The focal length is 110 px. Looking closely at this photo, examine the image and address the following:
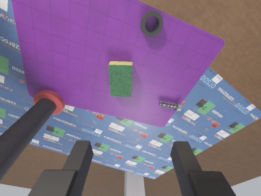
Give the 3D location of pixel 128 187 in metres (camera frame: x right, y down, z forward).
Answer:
(-0.021, 1.076, 1.360)

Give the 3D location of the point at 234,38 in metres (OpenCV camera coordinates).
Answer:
(1.006, -0.576, 1.102)

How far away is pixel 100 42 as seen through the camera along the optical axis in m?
0.289

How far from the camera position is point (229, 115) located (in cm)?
44.1

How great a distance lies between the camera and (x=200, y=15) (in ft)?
3.267

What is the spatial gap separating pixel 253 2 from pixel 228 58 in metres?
0.461

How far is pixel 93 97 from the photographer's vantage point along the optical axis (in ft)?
1.256

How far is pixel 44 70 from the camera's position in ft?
1.071

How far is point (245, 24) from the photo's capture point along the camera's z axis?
3.405ft

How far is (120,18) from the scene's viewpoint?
262mm

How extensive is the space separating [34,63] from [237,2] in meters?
1.495

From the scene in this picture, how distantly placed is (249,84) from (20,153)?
206.8 cm

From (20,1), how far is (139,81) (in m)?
0.323

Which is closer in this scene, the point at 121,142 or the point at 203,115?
the point at 203,115

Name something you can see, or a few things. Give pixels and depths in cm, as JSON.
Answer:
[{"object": "bolt", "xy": [175, 105], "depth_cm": 38.4}, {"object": "sponge", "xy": [120, 78], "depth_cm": 30.9}]

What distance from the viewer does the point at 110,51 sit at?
301 millimetres

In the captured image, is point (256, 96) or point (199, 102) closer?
point (199, 102)

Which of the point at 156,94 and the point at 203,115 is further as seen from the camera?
the point at 203,115
